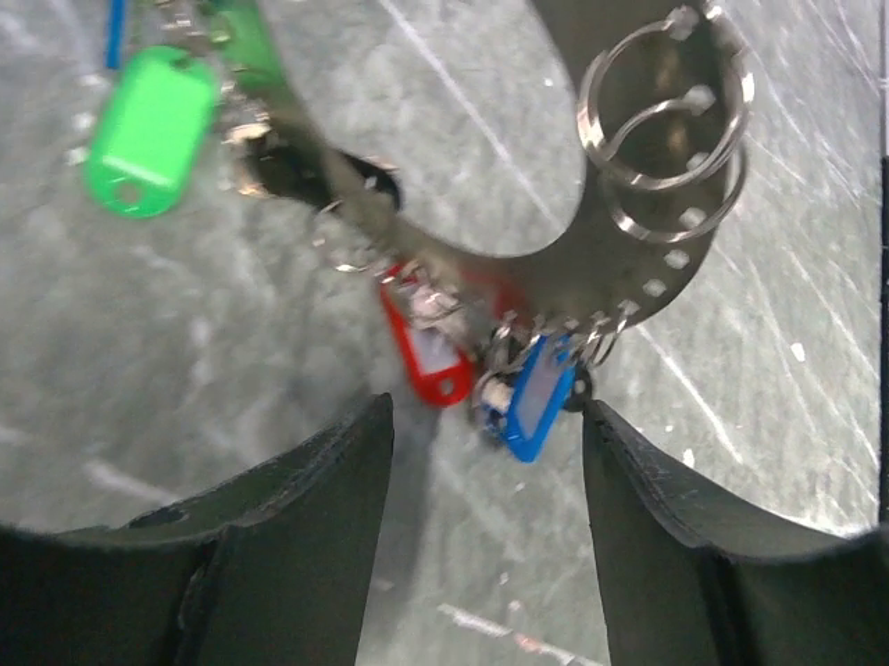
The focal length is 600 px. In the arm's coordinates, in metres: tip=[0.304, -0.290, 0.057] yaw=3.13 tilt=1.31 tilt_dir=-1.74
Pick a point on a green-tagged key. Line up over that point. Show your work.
Green-tagged key: pixel (160, 114)
Spot straight below the gripper: (420, 439)
Gap right in the image ~ -0.087 m
Gap up in the image ~ 0.073 m
Image right, in the arm's axes = (cos(yaw), sin(yaw)) = (cos(3.13), sin(3.13)) = (-1.000, 0.012)
Image up, in the arm's axes = (-sin(yaw), cos(yaw)) = (-0.012, -1.000)
Move = gap right * image right + gap up * image up = -0.087 * (-1.000, 0.012) + 0.073 * (-0.012, -1.000) = (0.086, -0.074) m
Target = tip + move = (0.304, -0.290) + (0.086, -0.074) = (0.390, -0.364) m
Distance to move = sqrt(0.086**2 + (-0.074)**2) = 0.113 m
Lined up to begin with (within 0.02 m)? 0.113 >= 0.02, so no
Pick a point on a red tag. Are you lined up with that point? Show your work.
Red tag: pixel (438, 364)
Spot straight below the gripper: (420, 439)
Gap right in the image ~ 0.003 m
Gap up in the image ~ 0.024 m
Image right, in the arm's axes = (cos(yaw), sin(yaw)) = (cos(3.13), sin(3.13)) = (-1.000, 0.012)
Image up, in the arm's axes = (-sin(yaw), cos(yaw)) = (-0.012, -1.000)
Move = gap right * image right + gap up * image up = 0.003 * (-1.000, 0.012) + 0.024 * (-0.012, -1.000) = (-0.003, -0.024) m
Target = tip + move = (0.304, -0.290) + (-0.003, -0.024) = (0.301, -0.314) m
Distance to move = sqrt((-0.003)**2 + (-0.024)**2) = 0.024 m
Lined up (within 0.02 m)? 0.024 >= 0.02, so no
